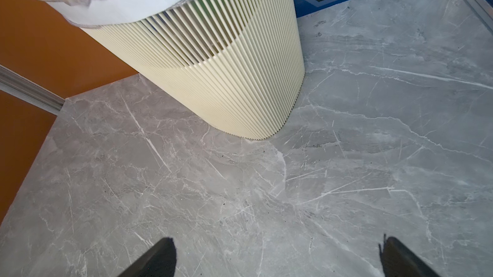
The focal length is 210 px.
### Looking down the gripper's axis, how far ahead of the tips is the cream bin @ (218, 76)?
Approximately 17.6 centimetres

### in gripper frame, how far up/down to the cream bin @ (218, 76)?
2.9 centimetres up

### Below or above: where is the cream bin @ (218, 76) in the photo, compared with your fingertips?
Above

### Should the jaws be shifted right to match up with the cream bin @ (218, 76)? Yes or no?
No

